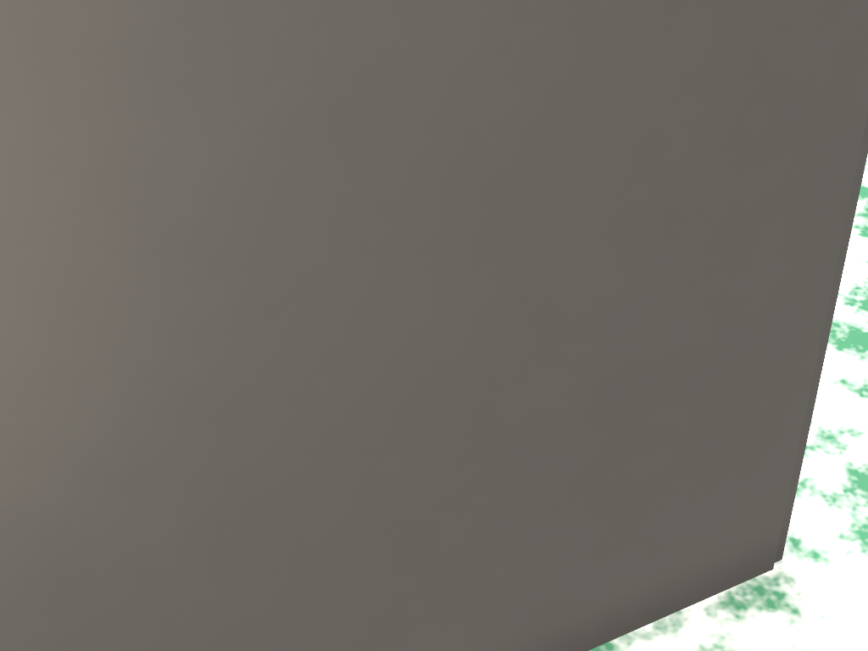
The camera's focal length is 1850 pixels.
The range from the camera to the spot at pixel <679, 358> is 852mm.
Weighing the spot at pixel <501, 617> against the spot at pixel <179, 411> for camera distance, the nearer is the spot at pixel <179, 411>.
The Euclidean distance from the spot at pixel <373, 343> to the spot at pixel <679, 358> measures 176mm.
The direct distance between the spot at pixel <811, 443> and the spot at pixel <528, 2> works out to 482mm.
